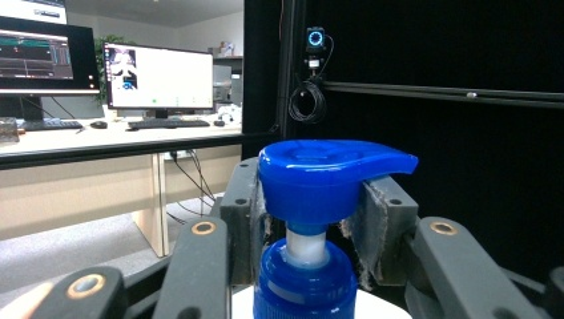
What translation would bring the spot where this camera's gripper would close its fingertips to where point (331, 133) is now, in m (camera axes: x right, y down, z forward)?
(0.204, -0.121, 1.132)

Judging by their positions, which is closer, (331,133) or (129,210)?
(331,133)

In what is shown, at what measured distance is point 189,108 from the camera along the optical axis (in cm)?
179.1

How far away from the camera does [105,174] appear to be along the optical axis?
137.5 cm

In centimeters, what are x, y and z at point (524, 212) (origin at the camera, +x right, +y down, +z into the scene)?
(68.6, 14.8, 81.1)

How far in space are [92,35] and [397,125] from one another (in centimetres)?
160.5

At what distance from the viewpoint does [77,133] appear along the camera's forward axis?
4.319 feet

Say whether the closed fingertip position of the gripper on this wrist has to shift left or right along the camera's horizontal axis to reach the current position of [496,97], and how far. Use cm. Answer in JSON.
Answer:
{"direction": "right", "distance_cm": 57.5}

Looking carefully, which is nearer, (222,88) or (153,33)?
(222,88)

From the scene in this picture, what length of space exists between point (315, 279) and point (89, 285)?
60 millimetres

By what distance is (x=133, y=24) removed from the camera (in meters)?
5.29

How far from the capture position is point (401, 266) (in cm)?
7.9

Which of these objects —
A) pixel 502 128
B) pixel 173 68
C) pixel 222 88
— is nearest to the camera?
pixel 502 128

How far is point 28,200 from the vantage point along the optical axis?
1223mm

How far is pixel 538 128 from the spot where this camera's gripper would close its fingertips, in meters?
0.93

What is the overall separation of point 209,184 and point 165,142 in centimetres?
67.4

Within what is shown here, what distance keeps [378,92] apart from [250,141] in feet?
1.82

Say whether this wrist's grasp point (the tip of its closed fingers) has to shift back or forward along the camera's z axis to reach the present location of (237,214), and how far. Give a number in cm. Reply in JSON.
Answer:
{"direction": "back", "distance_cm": 3.6}

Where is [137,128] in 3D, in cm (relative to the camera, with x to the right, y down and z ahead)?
(-74.8, -16.4, 148.8)

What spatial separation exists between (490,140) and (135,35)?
6053mm

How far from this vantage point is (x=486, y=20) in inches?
31.44

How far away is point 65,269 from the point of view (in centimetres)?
151.3

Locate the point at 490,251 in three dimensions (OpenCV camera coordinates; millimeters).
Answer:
(645, 286, 888)

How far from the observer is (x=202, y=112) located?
1982 mm

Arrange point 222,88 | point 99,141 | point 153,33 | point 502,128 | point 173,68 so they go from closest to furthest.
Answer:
point 502,128 → point 99,141 → point 173,68 → point 222,88 → point 153,33

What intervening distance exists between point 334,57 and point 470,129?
0.56 m

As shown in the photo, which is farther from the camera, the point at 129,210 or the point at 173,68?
the point at 173,68
